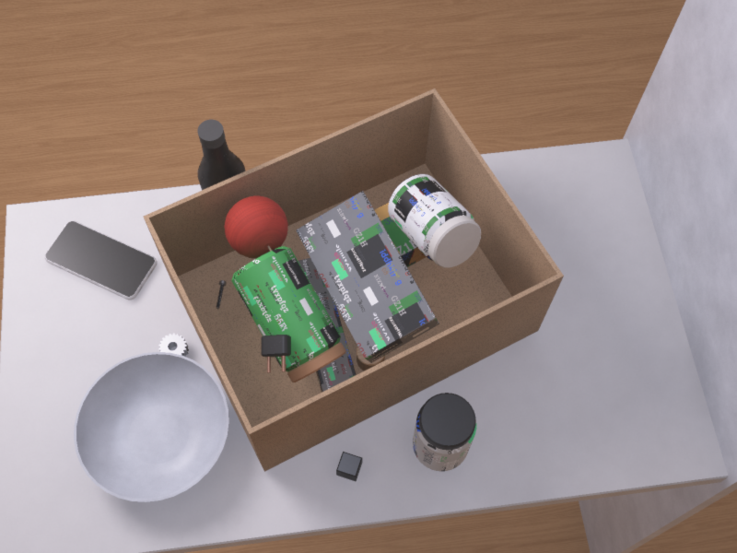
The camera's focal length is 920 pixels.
**Question:** what depth is the surface at (274, 125) at
(A) 1081 millimeters (B) 2234 millimeters
**Answer:** (B) 2234 millimeters

**Question:** Where along the depth axis is the box at (367, 277), counting from the camera?
(A) 545 millimeters (B) 1108 millimeters
**Answer:** (B) 1108 millimeters

**Question:** Report the depth value at the phone at (100, 260).
(A) 1245 millimeters (B) 2056 millimeters (C) 457 millimeters (D) 754 millimeters
**Answer:** (A) 1245 millimeters

**Question:** How far from the box at (367, 277) is the cube at (349, 466)?
(A) 402 millimeters (B) 131 millimeters (C) 229 millimeters
**Answer:** (C) 229 millimeters

**Question:** How much distance separates the camera from the cube at (349, 466)?
(A) 341 millimeters (B) 505 millimeters (C) 749 millimeters (D) 1110 millimeters
**Answer:** (D) 1110 millimeters

